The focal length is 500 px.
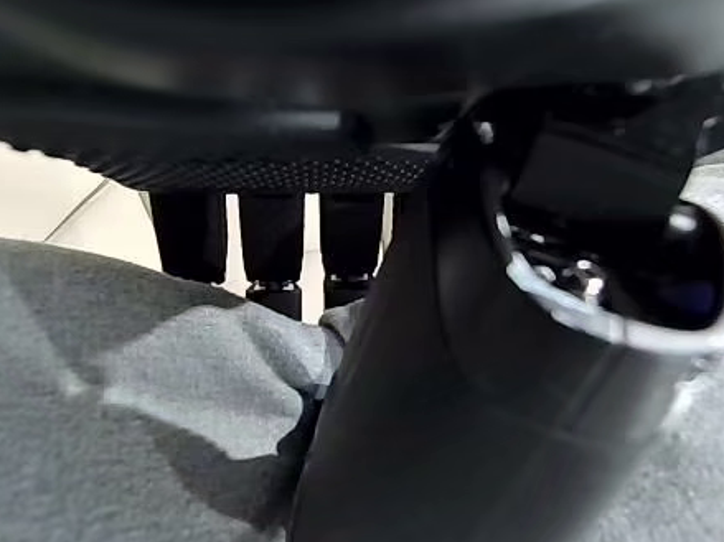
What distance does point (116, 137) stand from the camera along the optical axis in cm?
5.9

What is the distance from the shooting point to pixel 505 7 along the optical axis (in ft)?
0.165

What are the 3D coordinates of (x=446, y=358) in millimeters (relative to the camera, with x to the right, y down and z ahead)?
(13, 13, 79)

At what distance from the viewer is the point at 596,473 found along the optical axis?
0.079 metres

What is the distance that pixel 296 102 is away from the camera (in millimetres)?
59

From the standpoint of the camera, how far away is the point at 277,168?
0.258 ft

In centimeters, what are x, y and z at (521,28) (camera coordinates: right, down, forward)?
(1.7, -2.6, 5.3)

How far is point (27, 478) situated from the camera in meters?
0.094

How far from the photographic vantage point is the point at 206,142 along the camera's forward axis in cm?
6.2

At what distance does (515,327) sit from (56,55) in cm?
6.4

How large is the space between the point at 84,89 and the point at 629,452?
88 mm

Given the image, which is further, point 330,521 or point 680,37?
point 330,521

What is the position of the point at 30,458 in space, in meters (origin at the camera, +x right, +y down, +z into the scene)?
(-0.065, 0.037, 0.096)

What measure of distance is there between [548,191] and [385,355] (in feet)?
0.123

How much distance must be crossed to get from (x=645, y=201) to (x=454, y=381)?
37 millimetres

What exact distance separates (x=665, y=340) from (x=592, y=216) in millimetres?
18

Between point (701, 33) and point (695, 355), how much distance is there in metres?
0.038

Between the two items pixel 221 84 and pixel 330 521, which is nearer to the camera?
pixel 221 84

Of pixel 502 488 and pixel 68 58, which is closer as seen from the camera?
pixel 68 58

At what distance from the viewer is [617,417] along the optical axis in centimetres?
7.3

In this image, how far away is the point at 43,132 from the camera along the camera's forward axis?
2.25 inches
